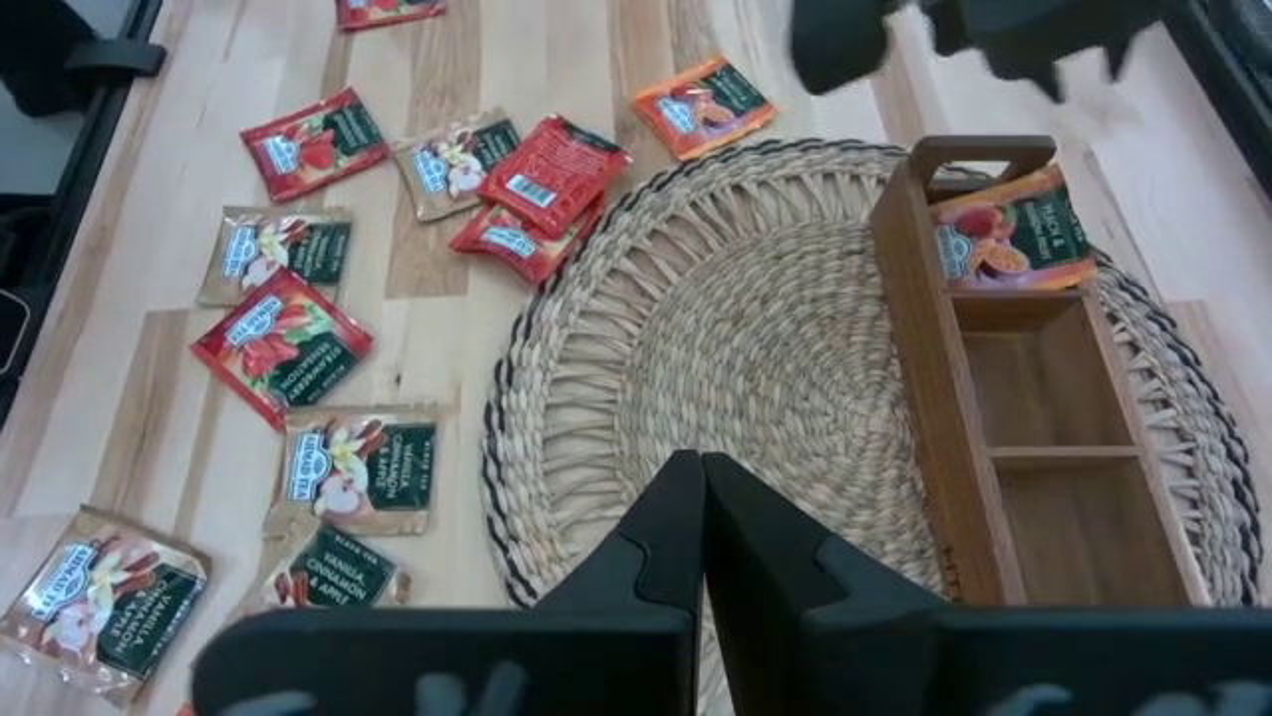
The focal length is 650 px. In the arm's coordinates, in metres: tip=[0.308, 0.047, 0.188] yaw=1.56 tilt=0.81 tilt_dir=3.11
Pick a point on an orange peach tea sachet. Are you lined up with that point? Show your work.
Orange peach tea sachet: pixel (704, 108)
Going straight down, the gripper lands at: (654, 599)
Error right in the image ~ 0.036 m
Error up in the image ~ 0.301 m
Image right, in the arm's axes = (cos(yaw), sin(yaw)) = (cos(1.56), sin(1.56)) = (0.011, 1.000)
Image up, in the arm's axes = (-sin(yaw), cos(yaw)) = (-1.000, 0.011)
Move = error right * image right + error up * image up = 0.036 * (0.011, 1.000) + 0.301 * (-1.000, 0.011) = (-0.301, 0.039) m
Target = tip + move = (0.308, 0.047) + (-0.301, 0.039) = (0.007, 0.086) m
Length of the move = sqrt((-0.301)**2 + 0.039**2) = 0.304 m
Lined up (within 0.02 m)? 0.304 >= 0.02, so no
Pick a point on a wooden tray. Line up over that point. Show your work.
Wooden tray: pixel (1058, 528)
Going straight down, the gripper lands at: (654, 599)
Error right in the image ~ 0.188 m
Error up in the image ~ 0.030 m
Image right, in the arm's axes = (cos(yaw), sin(yaw)) = (cos(1.56), sin(1.56)) = (0.011, 1.000)
Image up, in the arm's axes = (-sin(yaw), cos(yaw)) = (-1.000, 0.011)
Move = error right * image right + error up * image up = 0.188 * (0.011, 1.000) + 0.030 * (-1.000, 0.011) = (-0.028, 0.188) m
Target = tip + move = (0.308, 0.047) + (-0.028, 0.188) = (0.280, 0.235) m
Length of the move = sqrt((-0.028)**2 + 0.188**2) = 0.190 m
Lined up before the move (within 0.02 m)? 0.190 >= 0.02, so no
